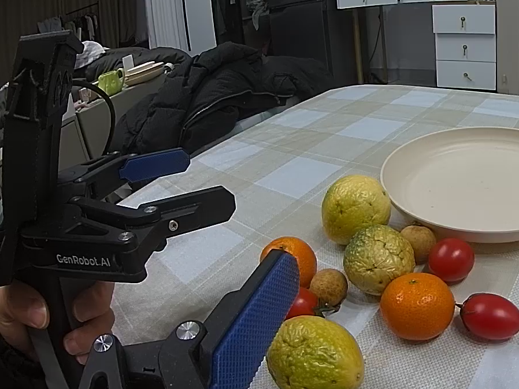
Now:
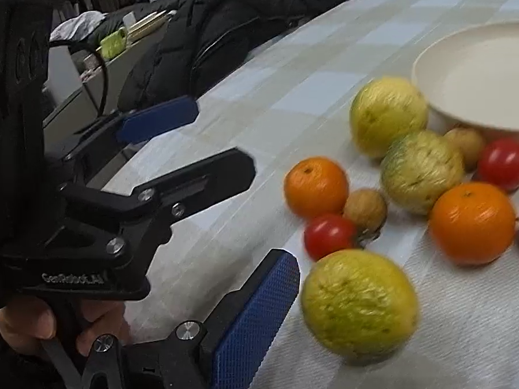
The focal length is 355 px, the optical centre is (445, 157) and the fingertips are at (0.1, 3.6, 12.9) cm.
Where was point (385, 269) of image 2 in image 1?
[338, 333]
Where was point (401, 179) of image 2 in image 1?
[359, 264]
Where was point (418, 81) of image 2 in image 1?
[385, 180]
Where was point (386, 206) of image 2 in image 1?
[346, 286]
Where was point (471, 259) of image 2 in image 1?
[413, 336]
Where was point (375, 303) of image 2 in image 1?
[326, 358]
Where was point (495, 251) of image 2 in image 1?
[433, 330]
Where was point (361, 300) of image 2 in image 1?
[315, 355]
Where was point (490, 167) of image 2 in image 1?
[438, 261]
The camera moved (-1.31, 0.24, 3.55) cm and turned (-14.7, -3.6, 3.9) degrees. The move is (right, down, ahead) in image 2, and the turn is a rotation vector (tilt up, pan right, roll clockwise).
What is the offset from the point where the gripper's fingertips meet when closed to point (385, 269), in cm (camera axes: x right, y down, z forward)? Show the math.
In image 1: (338, 333)
Lens distortion: too large to triangulate
Depth by eye ≈ 13.3 cm
Right of the camera ≈ -2.3 cm
Down from the camera ≈ 4.4 cm
From the fingertips = (right, down, depth) − fingertips = (-2.3, 4.4, 13.3) − (0.1, 3.6, 12.9) = (-2.4, 0.8, 0.4) cm
Between the fingers? maybe
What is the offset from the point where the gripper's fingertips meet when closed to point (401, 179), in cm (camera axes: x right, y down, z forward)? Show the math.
In image 1: (359, 264)
Lens distortion: too large to triangulate
Depth by eye ≈ 17.9 cm
Right of the camera = (x − centre x) × depth / focal length = (401 − 445) × 17.9 / 355 = -2.2 cm
Down from the camera = (y − centre y) × depth / focal length = (179 − 157) × 17.9 / 355 = 1.1 cm
From the fingertips = (right, down, depth) − fingertips = (-2.2, 1.1, 17.9) − (0.1, 3.6, 12.9) = (-2.3, -2.5, 5.0) cm
Between the fingers? no
